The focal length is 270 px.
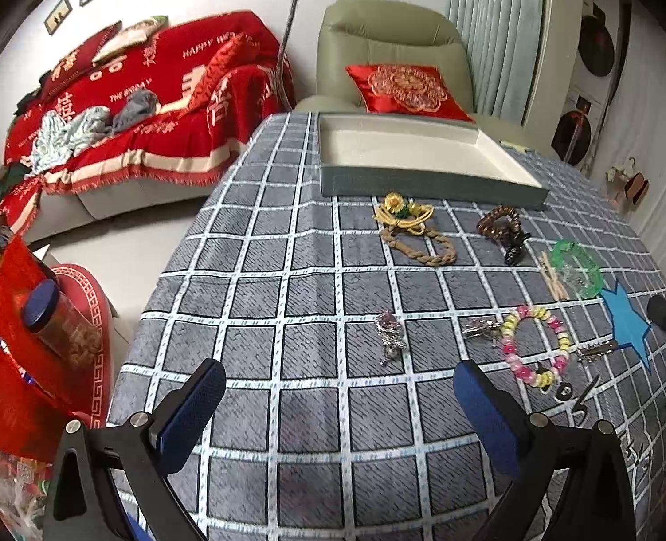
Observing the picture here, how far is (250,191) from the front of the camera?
0.902 ft

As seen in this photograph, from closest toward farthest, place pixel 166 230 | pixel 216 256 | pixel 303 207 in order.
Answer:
1. pixel 216 256
2. pixel 303 207
3. pixel 166 230

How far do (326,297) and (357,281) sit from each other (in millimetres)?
26

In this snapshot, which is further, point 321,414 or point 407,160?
point 407,160

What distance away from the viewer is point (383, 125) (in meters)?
0.400

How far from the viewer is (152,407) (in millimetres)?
122

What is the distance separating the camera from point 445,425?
125mm

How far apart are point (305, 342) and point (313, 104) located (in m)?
0.830

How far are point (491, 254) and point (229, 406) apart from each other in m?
0.239

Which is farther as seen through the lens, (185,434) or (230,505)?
(230,505)

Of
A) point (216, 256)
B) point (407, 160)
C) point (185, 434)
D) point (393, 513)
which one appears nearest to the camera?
point (185, 434)

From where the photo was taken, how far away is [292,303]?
0.184 metres

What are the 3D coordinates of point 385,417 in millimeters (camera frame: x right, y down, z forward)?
(28, 80, 131)

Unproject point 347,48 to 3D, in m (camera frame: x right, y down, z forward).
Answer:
(0.058, -1.014, 0.943)

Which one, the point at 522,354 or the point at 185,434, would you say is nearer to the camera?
the point at 185,434

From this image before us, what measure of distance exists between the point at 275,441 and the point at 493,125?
1.192 metres

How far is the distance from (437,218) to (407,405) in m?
0.182

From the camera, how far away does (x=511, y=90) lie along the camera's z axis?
87.3cm

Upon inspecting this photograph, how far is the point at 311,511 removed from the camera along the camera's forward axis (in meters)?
0.096

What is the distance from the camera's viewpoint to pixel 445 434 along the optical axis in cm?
12.1

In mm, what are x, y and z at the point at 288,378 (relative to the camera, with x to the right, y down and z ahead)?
(-26, 62, 148)

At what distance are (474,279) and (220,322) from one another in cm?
19.3

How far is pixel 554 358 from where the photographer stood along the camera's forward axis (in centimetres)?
14.8
